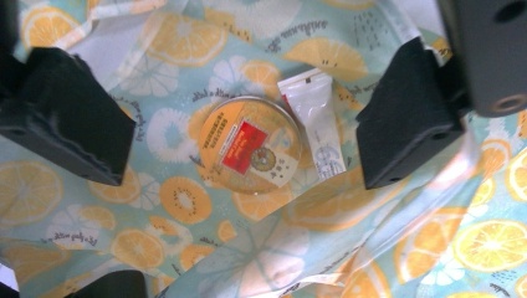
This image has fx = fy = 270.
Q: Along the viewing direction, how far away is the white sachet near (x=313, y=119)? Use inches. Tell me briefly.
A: Depth: 7.0 inches.
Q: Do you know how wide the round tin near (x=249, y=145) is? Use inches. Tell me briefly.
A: 2.7 inches wide.
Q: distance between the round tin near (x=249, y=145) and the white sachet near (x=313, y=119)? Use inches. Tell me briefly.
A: Roughly 1.8 inches.
